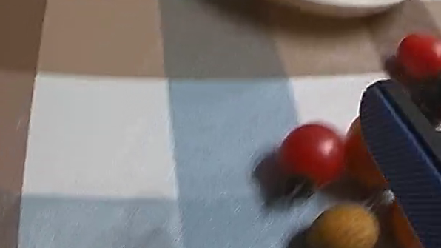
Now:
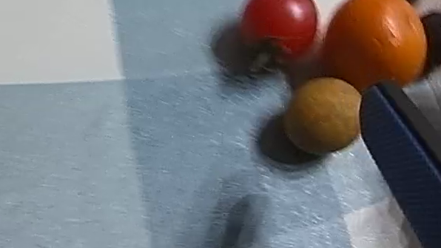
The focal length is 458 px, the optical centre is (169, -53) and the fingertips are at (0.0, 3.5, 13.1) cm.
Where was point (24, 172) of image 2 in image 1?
out of view
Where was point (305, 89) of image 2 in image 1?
[329, 214]
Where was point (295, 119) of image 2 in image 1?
[318, 237]
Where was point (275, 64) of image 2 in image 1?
[306, 192]
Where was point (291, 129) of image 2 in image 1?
[314, 245]
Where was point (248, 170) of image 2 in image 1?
out of view
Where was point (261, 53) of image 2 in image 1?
[295, 182]
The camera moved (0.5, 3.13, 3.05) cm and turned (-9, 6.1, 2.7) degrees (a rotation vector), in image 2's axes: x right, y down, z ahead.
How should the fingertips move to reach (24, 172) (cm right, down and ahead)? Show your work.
Same point in image 1: out of view, so can't triangulate
Depth by eye ≈ 12.6 cm
Right of the camera ≈ -4.6 cm
Down from the camera ≈ 7.1 cm
Offset = (right, down, depth) - fingertips = (-4.6, 7.1, 12.6) - (0.0, 3.5, 13.1) = (-4.6, 3.6, -0.5) cm
If I closed now, would that point be between the fingertips? no
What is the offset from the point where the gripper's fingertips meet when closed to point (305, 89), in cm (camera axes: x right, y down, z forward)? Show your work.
Same point in image 1: (329, 214)
Lens distortion: too large to triangulate
Depth by eye ≈ 14.2 cm
Right of the camera ≈ 4.5 cm
Down from the camera ≈ 4.7 cm
Offset = (right, down, depth) - fingertips = (4.5, 4.7, 14.2) - (0.0, 3.5, 13.1) = (4.5, 1.2, 1.1) cm
If I closed now, would that point be between the fingertips? maybe
